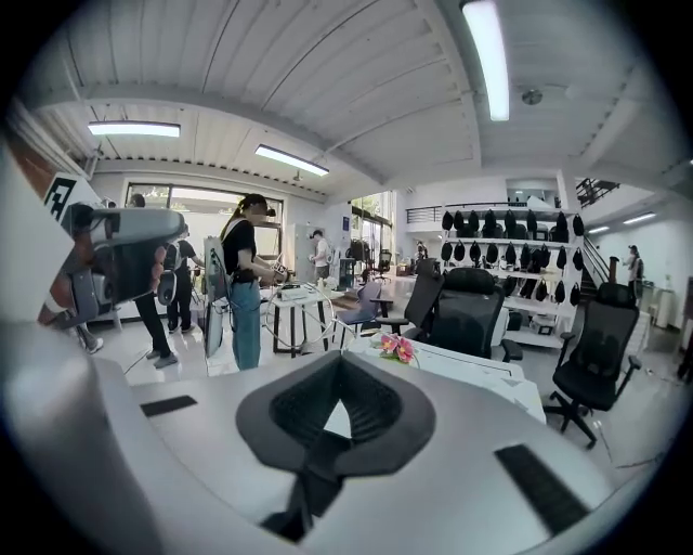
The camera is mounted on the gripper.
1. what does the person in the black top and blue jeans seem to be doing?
they're standing at a small table wearing something on their head and seem to be working with a handheld device.
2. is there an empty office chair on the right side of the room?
yes, there's an empty black office chair on the right.
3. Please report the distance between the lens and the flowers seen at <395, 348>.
0.38 m
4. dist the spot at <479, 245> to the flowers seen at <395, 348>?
2.30 m
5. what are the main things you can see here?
office chairs, people, tables, shelves with dark hanging items, ceiling lights
